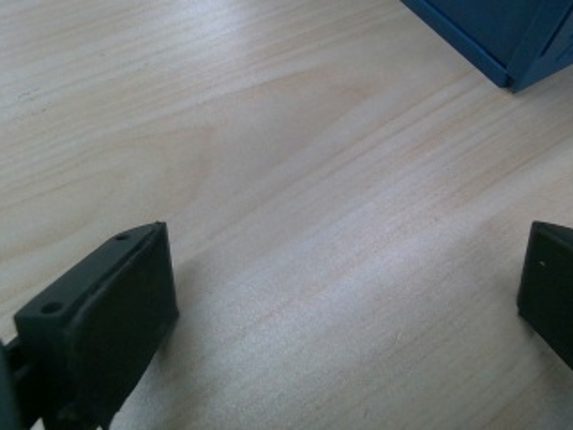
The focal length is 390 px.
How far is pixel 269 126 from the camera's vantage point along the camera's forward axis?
0.418ft

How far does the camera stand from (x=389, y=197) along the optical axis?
11.2 cm

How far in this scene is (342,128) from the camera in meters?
0.125

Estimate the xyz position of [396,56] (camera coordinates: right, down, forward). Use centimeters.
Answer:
(4.1, -5.8, 14.0)

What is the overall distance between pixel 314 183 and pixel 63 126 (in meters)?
0.086

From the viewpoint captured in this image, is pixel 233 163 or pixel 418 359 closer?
pixel 418 359

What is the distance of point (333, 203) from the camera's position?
0.112 m

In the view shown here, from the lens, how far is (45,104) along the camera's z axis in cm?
13.6

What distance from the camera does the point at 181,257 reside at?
0.107m

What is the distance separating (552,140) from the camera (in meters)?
0.119

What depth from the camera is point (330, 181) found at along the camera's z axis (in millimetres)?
116

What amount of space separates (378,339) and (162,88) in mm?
109

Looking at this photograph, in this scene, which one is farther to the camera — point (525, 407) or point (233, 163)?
point (233, 163)

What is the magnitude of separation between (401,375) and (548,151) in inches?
3.32

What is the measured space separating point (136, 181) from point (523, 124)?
0.408 ft

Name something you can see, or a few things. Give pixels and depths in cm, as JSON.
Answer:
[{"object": "file holder", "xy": [520, 43], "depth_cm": 11.7}]

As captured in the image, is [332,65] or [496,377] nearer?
[496,377]

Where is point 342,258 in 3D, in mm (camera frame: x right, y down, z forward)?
(15, 12, 104)
